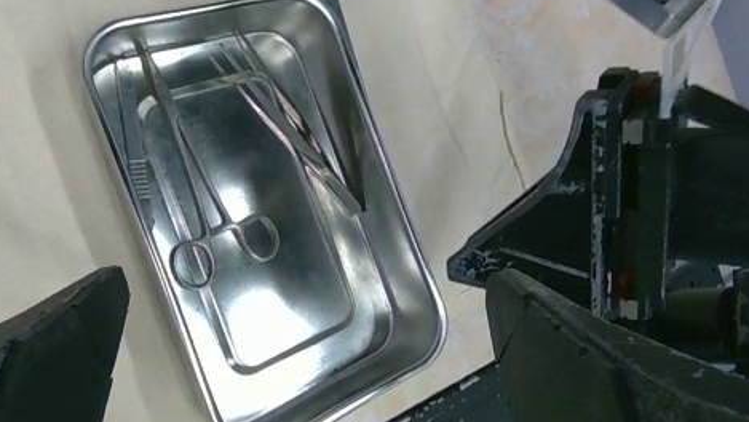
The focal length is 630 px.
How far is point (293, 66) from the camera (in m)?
0.412
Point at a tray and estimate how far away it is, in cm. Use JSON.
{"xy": [293, 336], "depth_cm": 38.2}
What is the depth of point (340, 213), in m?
0.412
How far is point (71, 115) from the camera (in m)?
0.342
